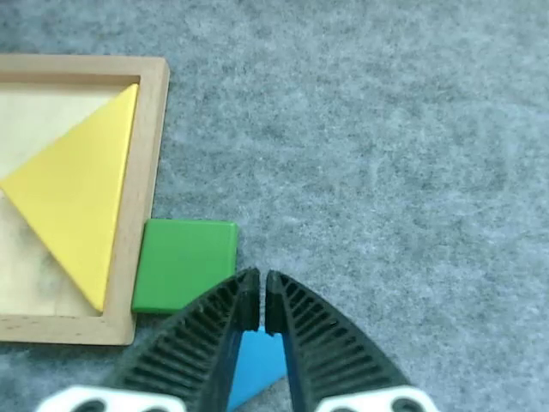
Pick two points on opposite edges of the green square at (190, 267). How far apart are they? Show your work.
Actual size ≈ 3.6 cm
Endpoints: (139, 265), (235, 269)
Size in pixels = √((235 − 139)² + (269 − 265)²) = 96 px
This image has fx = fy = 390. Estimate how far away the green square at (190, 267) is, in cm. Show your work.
Depth = focal length × actual size ÷ size in pixels = 390 × 3.6 ÷ 96 = 14.6 cm
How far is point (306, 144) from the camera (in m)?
0.169
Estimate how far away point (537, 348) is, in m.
0.143
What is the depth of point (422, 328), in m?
0.146
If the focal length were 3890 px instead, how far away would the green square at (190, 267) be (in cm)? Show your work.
Depth = focal length × actual size ÷ size in pixels = 3890 × 3.6 ÷ 96 = 145.9 cm
